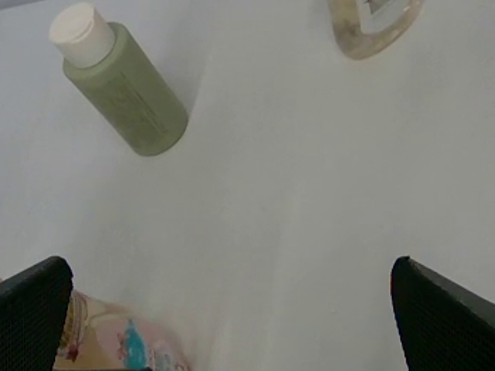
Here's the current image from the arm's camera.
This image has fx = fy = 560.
**Question:** sideways offset the olive-green bottle at pixel 108,67 vs gripper
I need it in centimeters. No need to be exact. Don't use digits.
**Answer:** Left by eleven centimetres.

**Question:** how far till the fingertips are even with the white cap at pixel 82,34
I need it in centimeters. No need to be exact. Don't use digits.
**Answer:** Thirty-two centimetres.

**Question:** In the photo, does the white cap at pixel 82,34 appear to the left of the hand?
**Answer:** Yes.

**Question:** Give me the range from the camera to the olive-green bottle at pixel 108,67. I need it in centimeters. No need to be exact. Don't use digits.
**Answer:** Forty-eight centimetres.

